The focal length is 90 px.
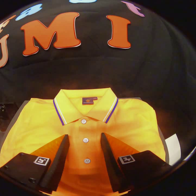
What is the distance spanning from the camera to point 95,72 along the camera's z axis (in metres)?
0.57

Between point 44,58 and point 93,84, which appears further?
point 93,84

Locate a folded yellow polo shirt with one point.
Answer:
(82, 128)

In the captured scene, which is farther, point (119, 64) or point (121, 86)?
point (121, 86)

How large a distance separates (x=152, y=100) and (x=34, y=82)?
1.13 meters

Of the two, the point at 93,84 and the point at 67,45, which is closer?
the point at 67,45

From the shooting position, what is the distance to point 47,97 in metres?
0.64

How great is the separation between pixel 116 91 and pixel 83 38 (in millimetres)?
517

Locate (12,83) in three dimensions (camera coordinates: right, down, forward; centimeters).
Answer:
(-70.4, -15.2, 45.7)

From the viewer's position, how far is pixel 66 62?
48.7 cm

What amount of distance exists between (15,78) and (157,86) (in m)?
1.26

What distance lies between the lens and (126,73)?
1.976 ft

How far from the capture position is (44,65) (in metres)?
0.46

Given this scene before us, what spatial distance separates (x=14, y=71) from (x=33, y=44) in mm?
296

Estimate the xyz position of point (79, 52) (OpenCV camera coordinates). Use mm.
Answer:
(-102, -318, 458)

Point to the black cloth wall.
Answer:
(153,71)

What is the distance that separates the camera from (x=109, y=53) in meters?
0.49

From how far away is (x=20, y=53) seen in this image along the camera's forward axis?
1.076 feet

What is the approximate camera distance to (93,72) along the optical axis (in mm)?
575
